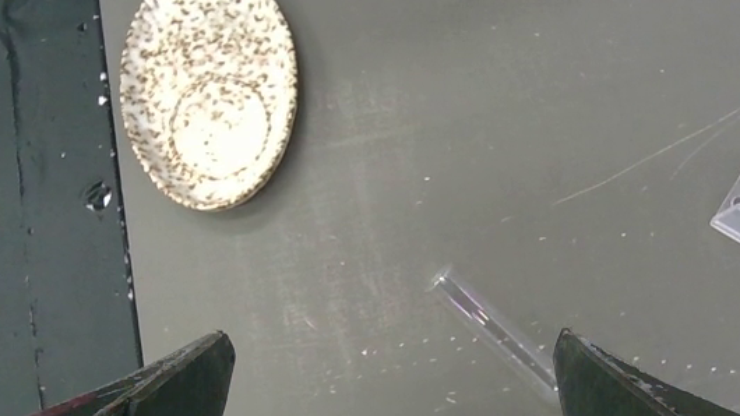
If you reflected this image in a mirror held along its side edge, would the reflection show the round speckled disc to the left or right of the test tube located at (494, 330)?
right
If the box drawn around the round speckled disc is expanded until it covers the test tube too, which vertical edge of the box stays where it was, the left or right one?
left
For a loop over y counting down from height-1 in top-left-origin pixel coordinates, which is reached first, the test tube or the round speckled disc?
the test tube
